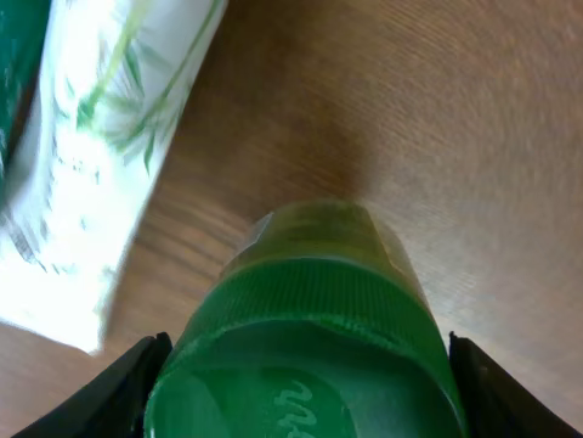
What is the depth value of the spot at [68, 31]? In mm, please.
119
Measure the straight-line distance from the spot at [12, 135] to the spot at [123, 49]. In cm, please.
7.1
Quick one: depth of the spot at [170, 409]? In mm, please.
74
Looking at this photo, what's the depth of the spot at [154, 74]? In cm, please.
12.6
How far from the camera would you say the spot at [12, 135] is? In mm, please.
155
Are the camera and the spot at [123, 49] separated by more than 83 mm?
yes
